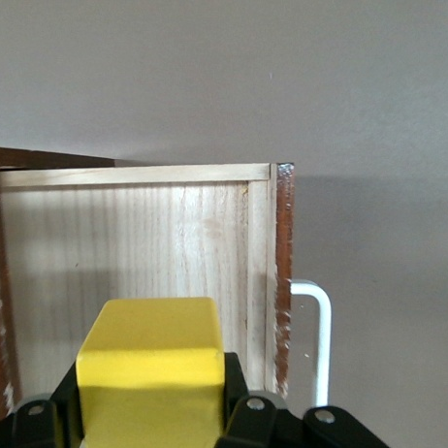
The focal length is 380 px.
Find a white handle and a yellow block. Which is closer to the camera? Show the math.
White handle: at (299, 290), depth ≈ 24.6 cm
Yellow block: at (150, 361), depth ≈ 12.8 cm
Comparison: 12.8 < 24.6
Closer to the camera: yellow block
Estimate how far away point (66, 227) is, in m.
0.24
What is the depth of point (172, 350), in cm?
12.9
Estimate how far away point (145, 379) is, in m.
0.13
